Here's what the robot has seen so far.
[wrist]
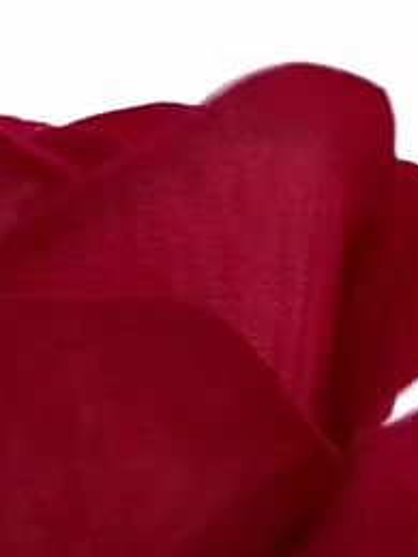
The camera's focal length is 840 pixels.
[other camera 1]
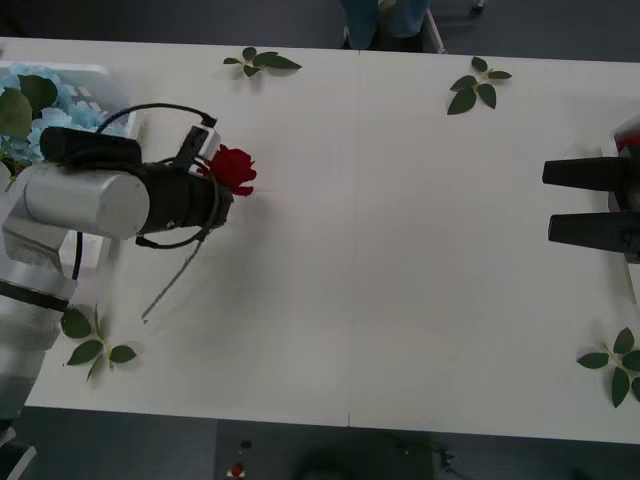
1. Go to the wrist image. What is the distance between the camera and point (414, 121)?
about 22.7 cm
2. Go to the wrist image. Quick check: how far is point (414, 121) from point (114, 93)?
about 7.8 cm
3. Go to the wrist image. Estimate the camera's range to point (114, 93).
about 20.6 cm
